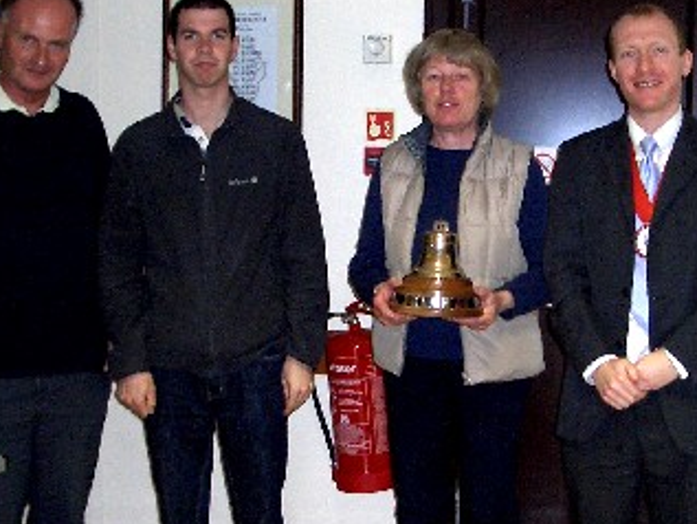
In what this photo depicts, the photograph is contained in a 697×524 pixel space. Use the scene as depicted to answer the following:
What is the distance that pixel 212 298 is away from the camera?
283 centimetres

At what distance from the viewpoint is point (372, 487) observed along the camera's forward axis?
3.39m

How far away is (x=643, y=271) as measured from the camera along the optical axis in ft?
8.37

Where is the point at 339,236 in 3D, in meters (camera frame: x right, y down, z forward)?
(-0.03, -0.09, 4.06)

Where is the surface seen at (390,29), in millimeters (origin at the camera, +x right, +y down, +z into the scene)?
(153, -827, 3988)

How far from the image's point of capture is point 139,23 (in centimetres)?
414

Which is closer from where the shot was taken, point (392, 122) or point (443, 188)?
point (443, 188)

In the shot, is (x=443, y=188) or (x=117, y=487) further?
(x=117, y=487)

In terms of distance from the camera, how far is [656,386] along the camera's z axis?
239cm

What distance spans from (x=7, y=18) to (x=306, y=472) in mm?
1931

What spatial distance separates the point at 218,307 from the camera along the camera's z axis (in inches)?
111

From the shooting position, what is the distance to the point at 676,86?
259 cm

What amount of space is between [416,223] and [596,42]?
1437 mm

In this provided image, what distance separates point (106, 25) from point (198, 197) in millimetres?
1565

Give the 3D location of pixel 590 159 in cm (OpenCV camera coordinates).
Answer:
(59, -25, 264)

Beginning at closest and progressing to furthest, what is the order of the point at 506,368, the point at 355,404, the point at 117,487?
the point at 506,368 → the point at 355,404 → the point at 117,487

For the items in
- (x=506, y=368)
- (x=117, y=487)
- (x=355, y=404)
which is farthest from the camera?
(x=117, y=487)

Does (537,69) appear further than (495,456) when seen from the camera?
Yes

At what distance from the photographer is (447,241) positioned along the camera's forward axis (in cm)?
266

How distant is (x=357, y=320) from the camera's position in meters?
3.45

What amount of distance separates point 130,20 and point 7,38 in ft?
4.17

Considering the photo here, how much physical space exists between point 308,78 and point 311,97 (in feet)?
0.23

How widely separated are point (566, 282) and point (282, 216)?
2.60 feet
